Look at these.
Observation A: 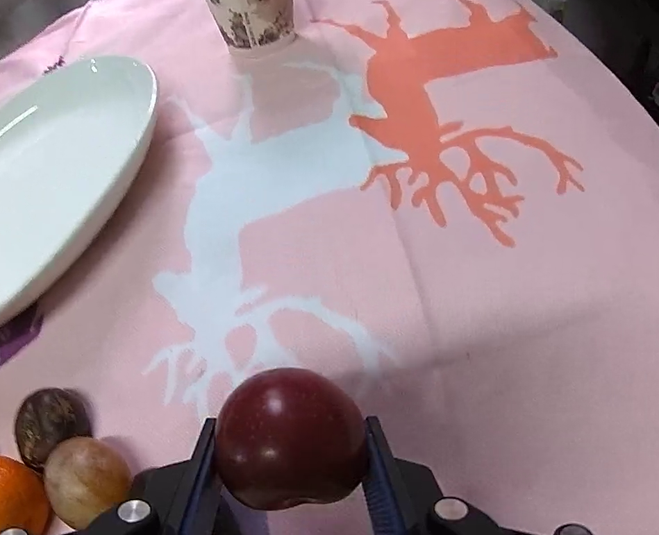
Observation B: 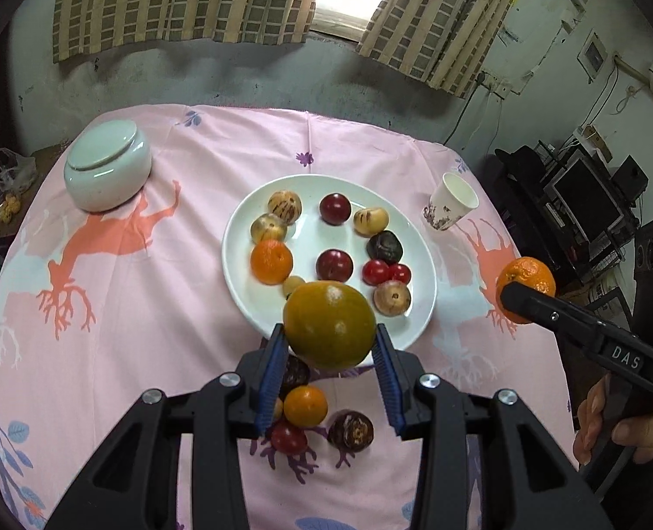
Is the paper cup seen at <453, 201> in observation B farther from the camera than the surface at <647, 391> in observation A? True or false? True
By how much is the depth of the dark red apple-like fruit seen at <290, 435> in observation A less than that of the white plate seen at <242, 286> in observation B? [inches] 6.8 inches
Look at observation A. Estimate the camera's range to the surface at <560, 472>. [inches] ~5.2 inches
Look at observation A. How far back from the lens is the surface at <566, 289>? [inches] ~6.4 inches
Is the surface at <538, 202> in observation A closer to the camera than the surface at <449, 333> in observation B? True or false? True
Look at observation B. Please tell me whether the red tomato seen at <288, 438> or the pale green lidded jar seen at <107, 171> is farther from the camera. The pale green lidded jar
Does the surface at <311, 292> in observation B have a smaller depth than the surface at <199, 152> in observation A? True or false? True
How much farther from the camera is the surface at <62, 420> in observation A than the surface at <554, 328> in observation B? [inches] 1.6 inches
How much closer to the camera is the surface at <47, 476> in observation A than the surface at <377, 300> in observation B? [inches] 6.5 inches
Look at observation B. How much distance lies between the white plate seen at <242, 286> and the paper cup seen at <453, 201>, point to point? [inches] ~12.2 inches
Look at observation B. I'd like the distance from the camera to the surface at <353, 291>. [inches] ~4.5 inches
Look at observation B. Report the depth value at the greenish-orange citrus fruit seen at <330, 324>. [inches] ~4.0 inches
